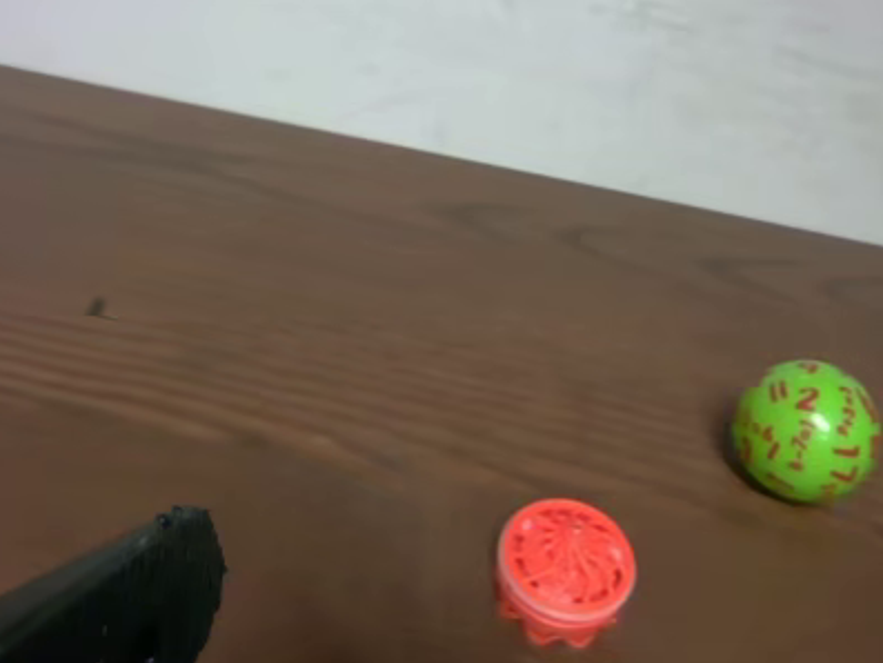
To line the gripper up with the orange toy, it should move 0.2 inches to the right and 5.2 inches down.
The gap between the jaw tips and the green numbered ball is about 9.8 inches.
Counting only the direction the gripper points, the orange toy is ahead of the jaw tips by 5.0 inches.
